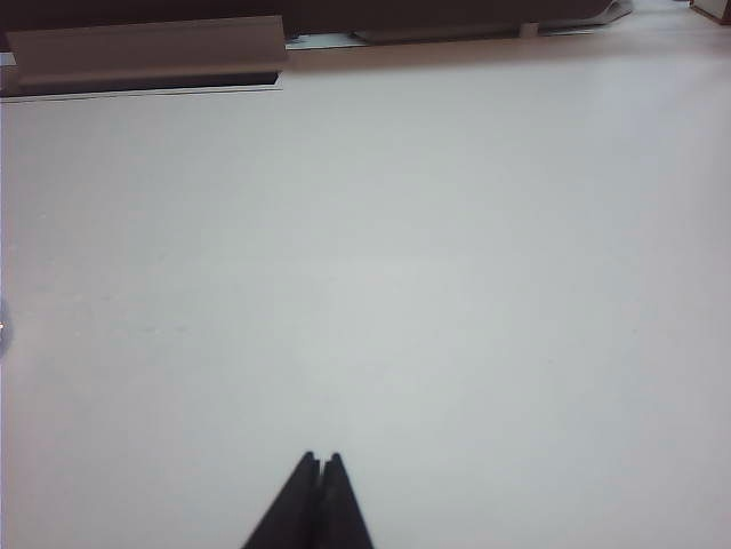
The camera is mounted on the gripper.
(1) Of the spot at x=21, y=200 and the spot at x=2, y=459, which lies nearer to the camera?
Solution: spot at x=2, y=459
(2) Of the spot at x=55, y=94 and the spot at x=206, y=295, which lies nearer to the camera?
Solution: spot at x=206, y=295
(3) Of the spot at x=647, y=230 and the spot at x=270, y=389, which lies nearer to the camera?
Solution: spot at x=270, y=389
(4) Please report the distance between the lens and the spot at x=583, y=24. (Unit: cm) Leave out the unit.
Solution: 72.2
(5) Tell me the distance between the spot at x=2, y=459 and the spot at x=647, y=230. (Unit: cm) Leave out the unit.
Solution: 38.3
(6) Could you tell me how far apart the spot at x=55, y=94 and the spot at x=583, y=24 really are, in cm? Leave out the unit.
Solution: 70.2
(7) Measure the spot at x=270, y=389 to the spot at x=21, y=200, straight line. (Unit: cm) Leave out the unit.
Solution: 32.0
